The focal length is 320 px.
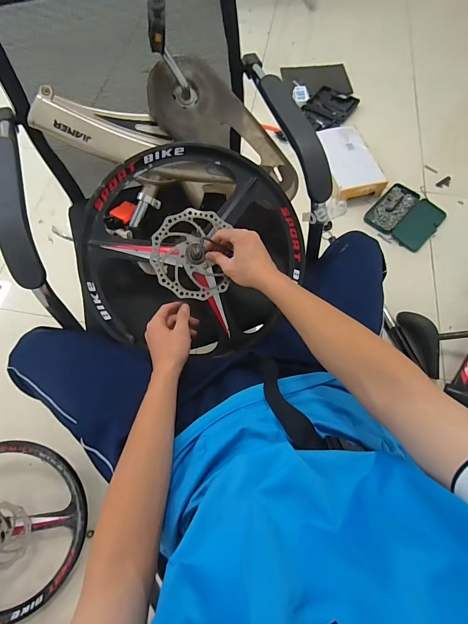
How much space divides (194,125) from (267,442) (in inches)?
22.28

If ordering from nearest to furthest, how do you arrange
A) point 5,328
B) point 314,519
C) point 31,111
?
1. point 314,519
2. point 31,111
3. point 5,328

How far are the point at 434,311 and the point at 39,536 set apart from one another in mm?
1380

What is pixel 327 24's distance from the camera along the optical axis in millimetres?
1989

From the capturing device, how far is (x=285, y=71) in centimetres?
169.7

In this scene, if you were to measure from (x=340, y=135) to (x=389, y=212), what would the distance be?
40.5 cm

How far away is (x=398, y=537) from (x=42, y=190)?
1.550 metres

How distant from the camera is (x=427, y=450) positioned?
0.899ft

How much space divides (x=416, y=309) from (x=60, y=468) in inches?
47.21

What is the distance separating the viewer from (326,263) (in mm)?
649

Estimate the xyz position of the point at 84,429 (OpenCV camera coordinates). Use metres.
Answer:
(-0.224, 0.176, 0.484)

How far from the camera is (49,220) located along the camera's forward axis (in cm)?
134.9

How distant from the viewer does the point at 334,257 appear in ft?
2.148

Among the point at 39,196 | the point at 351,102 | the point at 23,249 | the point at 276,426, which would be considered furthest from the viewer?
the point at 351,102

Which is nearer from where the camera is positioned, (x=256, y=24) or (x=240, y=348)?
(x=240, y=348)

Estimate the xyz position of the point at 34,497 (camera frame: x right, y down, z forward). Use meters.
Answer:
(-0.563, 0.522, 0.914)

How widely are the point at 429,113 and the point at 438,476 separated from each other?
69.85 inches

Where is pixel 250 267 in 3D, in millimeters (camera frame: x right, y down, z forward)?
(25, -66, 485)

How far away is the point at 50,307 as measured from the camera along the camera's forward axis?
550 mm

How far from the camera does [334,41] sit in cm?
195.3

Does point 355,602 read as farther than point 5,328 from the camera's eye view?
No

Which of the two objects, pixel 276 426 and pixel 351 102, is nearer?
pixel 276 426

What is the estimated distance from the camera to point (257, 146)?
63.6cm
